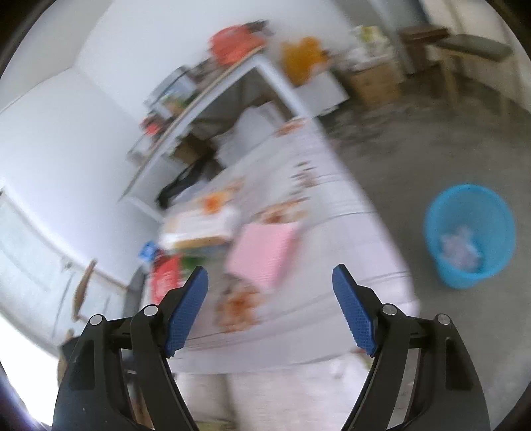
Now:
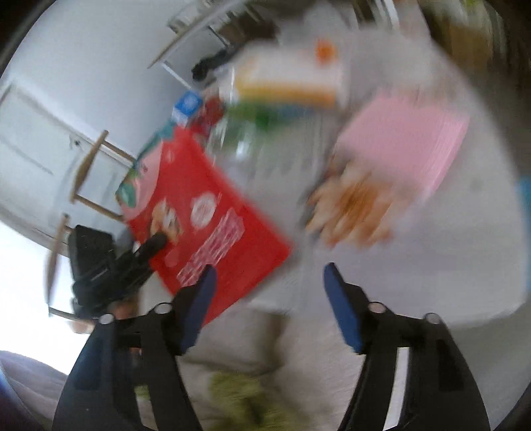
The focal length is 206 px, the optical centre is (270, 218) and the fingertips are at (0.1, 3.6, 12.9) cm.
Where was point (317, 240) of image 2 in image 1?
[223, 330]
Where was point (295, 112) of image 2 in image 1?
[208, 251]
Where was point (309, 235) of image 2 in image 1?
[219, 329]
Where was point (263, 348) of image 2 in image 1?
[223, 405]
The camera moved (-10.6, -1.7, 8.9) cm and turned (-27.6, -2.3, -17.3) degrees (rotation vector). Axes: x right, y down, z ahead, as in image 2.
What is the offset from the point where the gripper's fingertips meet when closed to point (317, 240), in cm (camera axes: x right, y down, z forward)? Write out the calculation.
In image 1: (223, 330)
Lens distortion: too large to triangulate
Estimated depth ~ 16.1 cm
Right of the camera ~ 3.8 cm
Down from the camera ~ 1.8 cm
From the fingertips = (right, down, depth) - fingertips = (3.8, 1.8, 16.1) - (0.1, 3.6, 12.9) = (3.7, -1.8, 3.2) cm
Would the fingertips close on that exact spot? no
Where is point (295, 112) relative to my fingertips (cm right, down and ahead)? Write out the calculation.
In image 1: (208, 251)
Lens distortion: too large to triangulate
Estimated depth ~ 22.8 cm
Right of the camera ~ 3.2 cm
Down from the camera ~ -12.9 cm
From the fingertips = (right, down, depth) - fingertips = (3.2, -12.9, 22.8) - (0.1, 3.6, 12.9) = (3.1, -16.5, 9.9) cm
Would the fingertips close on that exact spot? no
